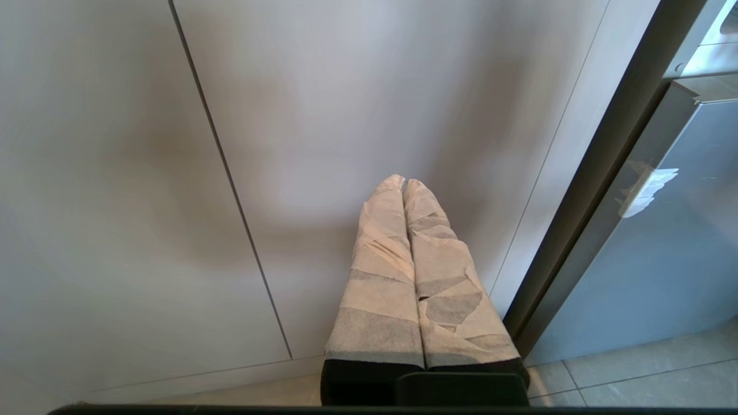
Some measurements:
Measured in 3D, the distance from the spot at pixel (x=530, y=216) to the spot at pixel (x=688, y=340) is 31.8 inches.
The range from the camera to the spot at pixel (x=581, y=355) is 39.7 inches.
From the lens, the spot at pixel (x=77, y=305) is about 23.7 inches away.
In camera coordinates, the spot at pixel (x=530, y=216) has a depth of 26.2 inches.
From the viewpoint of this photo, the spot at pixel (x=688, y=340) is 41.5 inches away.
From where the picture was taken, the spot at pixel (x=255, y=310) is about 28.0 inches away.
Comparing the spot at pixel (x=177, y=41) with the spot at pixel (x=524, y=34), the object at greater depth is the spot at pixel (x=524, y=34).
